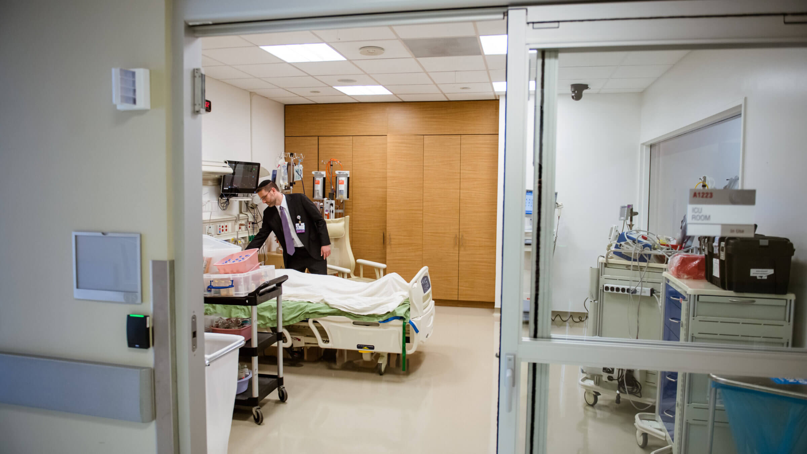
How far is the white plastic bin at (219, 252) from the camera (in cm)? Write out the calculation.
Opposite edges: (202, 249), (242, 249)
Actual size ≈ 26.2 cm
Size in the image = 242 - 202 = 40 px
Focal length ≈ 470 px
Depth = focal length · actual size / size in the image = 470 · 26.2 / 40 = 307.9 cm
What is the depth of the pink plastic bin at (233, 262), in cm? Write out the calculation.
Opposite edges: (213, 265), (257, 256)
Actual size ≈ 28.8 cm
Size in the image = √((257 - 213)² + (265 - 256)²) = 45 px
Depth = focal length · actual size / size in the image = 470 · 28.8 / 45 = 300.8 cm
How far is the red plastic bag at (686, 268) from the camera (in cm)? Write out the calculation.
Opposite edges: (667, 267), (705, 267)
Actual size ≈ 12.7 cm
Size in the image = 705 - 667 = 38 px
Depth = focal length · actual size / size in the image = 470 · 12.7 / 38 = 157.1 cm
